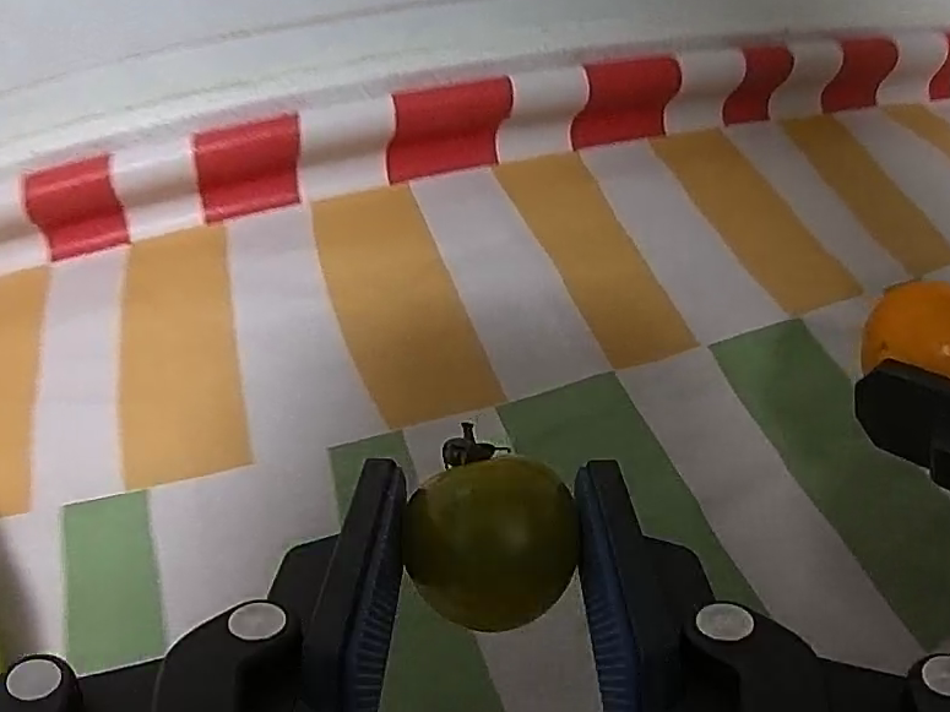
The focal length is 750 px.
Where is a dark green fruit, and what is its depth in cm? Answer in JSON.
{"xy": [490, 541], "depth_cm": 10.5}
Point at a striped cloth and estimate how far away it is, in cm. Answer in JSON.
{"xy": [401, 302], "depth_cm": 23.9}
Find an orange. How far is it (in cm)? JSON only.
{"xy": [939, 335], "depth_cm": 13.3}
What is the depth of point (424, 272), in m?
0.249
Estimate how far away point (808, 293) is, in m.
0.245
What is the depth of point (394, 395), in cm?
21.1
